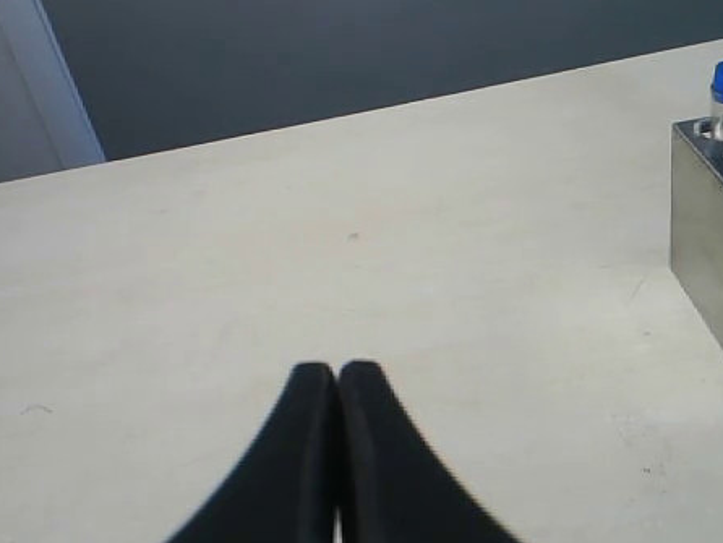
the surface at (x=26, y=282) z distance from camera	572 mm.
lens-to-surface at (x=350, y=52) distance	1024 mm.
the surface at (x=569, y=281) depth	460 mm.
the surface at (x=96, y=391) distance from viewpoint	457 mm.
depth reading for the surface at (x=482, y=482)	356 mm.
